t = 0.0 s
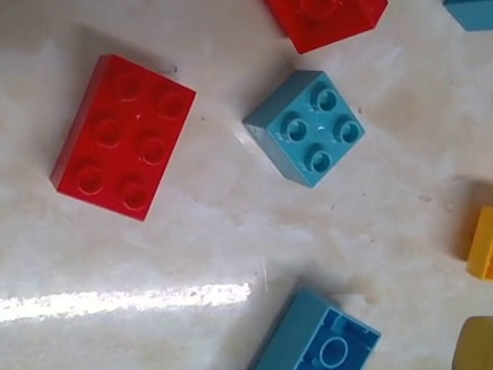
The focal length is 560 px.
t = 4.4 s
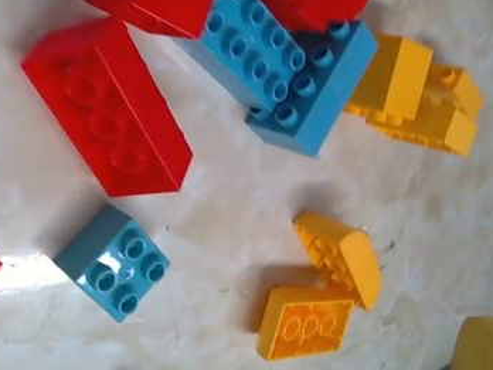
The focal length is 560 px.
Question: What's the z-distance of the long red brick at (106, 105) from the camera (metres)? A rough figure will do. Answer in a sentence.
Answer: The camera is separated from the long red brick at (106, 105) by 0.19 meters.

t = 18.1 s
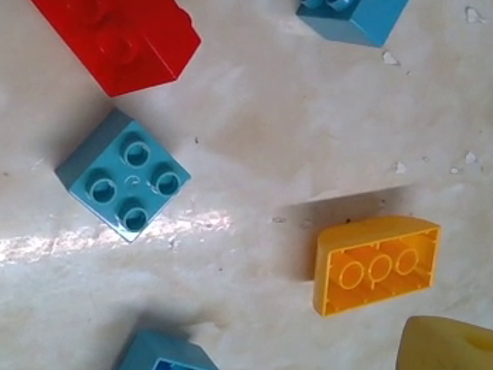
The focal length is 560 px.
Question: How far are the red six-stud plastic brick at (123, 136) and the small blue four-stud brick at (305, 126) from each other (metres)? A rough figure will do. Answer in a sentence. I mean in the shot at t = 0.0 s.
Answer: As the crow flies, the red six-stud plastic brick at (123, 136) to the small blue four-stud brick at (305, 126) is 0.07 meters.

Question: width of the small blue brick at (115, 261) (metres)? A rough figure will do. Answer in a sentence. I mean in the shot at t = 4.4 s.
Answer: To fit around the small blue brick at (115, 261), the fingers should spread 0.04 meters.

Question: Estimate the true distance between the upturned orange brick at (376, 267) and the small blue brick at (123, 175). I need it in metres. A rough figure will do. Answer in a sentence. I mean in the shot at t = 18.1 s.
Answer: In the real scene, the upturned orange brick at (376, 267) and the small blue brick at (123, 175) are separated by 0.13 meters, point to point.

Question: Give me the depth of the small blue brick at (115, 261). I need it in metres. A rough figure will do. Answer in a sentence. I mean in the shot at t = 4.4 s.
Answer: The estimated depth of the small blue brick at (115, 261) from the camera is 0.21 meters.

